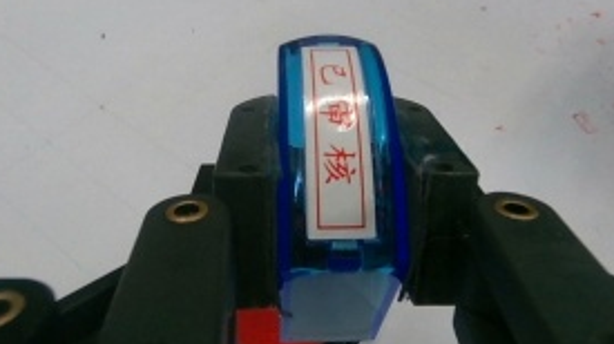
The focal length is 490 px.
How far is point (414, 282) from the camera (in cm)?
8.6
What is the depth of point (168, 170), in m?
0.216
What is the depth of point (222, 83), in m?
0.251
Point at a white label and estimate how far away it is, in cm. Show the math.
Location: (338, 159)
Edges: (306, 143), (369, 142)
Apparent span = sqrt((369 - 306)**2 + (143 - 142)**2) = 63 px
Actual span ~ 1.1 cm
Distance = focal length * actual span / apparent span = 490 * 1.1 / 63 = 8.6 cm
